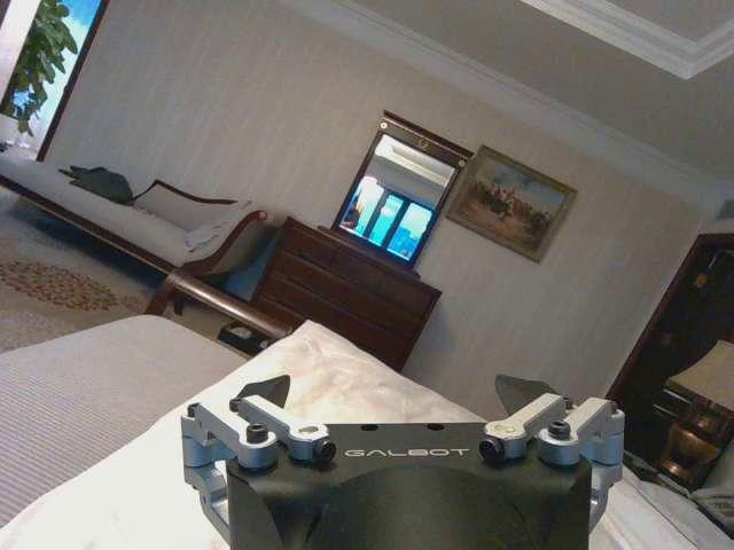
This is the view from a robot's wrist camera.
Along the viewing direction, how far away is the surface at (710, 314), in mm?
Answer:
Close to 2965mm.
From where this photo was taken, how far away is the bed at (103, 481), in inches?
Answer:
Its depth is about 21.3in.
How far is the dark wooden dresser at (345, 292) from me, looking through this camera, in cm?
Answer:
Around 299.8cm.
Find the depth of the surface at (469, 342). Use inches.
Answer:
That's 135.9in.
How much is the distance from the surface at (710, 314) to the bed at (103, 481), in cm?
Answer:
About 354.0cm.
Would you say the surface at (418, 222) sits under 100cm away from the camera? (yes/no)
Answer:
no
